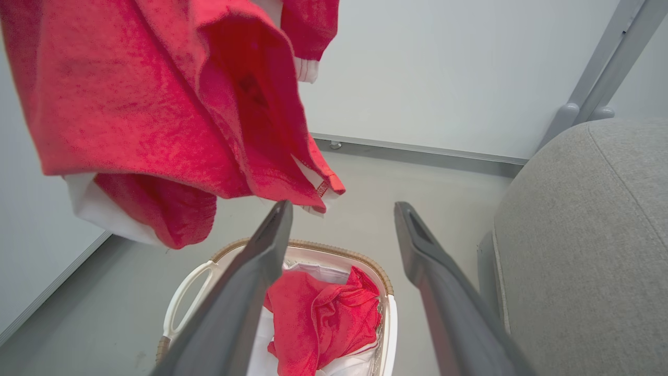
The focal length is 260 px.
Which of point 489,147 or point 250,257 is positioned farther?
point 489,147

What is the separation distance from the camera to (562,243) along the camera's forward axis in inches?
10.15

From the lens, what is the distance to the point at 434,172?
0.703 metres

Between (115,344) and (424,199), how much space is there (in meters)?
0.695

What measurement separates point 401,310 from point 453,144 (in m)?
0.422

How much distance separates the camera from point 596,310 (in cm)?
19.9

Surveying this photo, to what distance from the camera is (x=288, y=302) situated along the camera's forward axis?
33.7 cm

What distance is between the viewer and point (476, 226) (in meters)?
0.571

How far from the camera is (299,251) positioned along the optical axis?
41.0 centimetres

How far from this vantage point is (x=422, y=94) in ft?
1.922

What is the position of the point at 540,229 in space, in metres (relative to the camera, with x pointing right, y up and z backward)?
(0.245, -0.051, -0.297)

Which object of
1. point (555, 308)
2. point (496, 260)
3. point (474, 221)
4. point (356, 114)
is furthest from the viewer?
point (356, 114)

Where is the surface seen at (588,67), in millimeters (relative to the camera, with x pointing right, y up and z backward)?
(481, 224, -459)

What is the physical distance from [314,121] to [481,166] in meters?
0.478

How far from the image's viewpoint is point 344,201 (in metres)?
0.647

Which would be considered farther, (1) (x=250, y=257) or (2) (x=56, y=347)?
(2) (x=56, y=347)

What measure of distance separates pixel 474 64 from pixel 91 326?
0.908 meters

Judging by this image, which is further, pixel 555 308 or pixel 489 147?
pixel 489 147

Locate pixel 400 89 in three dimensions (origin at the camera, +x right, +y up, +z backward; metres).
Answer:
(0.155, 0.225, -0.594)

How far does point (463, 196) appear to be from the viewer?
2.082 feet

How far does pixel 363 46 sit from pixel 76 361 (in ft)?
2.594

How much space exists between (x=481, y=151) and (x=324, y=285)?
0.518m

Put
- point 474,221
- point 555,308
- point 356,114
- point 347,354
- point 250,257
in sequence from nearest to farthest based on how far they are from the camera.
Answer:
point 250,257 < point 555,308 < point 347,354 < point 474,221 < point 356,114
